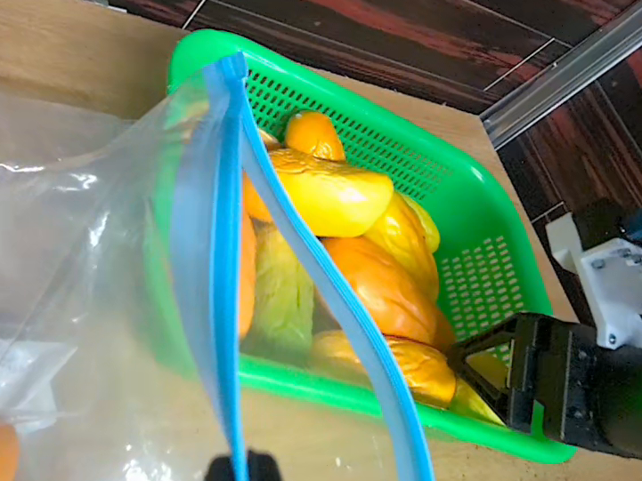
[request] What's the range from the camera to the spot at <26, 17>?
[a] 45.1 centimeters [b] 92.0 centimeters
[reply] a
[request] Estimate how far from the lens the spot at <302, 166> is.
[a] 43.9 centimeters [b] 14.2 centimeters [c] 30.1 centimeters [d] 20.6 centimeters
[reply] a
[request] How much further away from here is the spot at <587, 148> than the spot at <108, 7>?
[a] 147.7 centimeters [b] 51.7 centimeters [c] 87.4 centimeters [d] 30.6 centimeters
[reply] d
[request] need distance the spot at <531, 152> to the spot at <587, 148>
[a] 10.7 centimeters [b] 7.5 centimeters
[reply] b
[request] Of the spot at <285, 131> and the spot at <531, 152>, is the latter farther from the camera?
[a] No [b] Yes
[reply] b
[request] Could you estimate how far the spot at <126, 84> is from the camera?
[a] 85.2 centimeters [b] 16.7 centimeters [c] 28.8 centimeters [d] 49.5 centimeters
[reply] d
